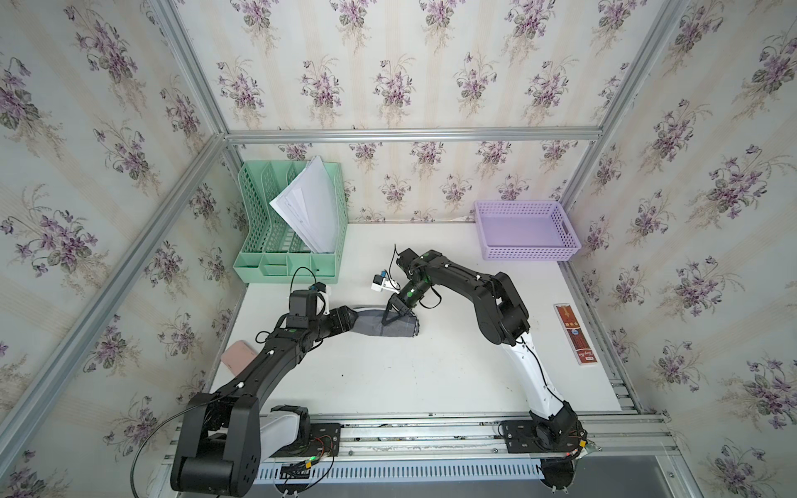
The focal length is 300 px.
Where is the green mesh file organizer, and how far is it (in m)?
(277, 251), 1.126 m
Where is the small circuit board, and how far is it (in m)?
(298, 470), 0.728 m
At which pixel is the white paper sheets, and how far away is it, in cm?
(306, 202), 97.0 cm
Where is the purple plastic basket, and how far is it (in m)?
(508, 230), 1.235 m
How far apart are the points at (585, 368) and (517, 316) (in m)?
0.429
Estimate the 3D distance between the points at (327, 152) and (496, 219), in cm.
71.4
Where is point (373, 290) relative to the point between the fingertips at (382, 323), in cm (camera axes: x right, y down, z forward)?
-2.7, -10.0, -0.6
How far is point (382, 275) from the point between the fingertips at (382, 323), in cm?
14.4
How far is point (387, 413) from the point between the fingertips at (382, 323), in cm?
23.7
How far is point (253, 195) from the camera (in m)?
1.097
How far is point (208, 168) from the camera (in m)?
0.856
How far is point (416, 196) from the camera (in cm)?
117.8
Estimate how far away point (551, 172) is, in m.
1.108
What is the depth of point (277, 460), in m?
0.725
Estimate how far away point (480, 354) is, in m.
0.895
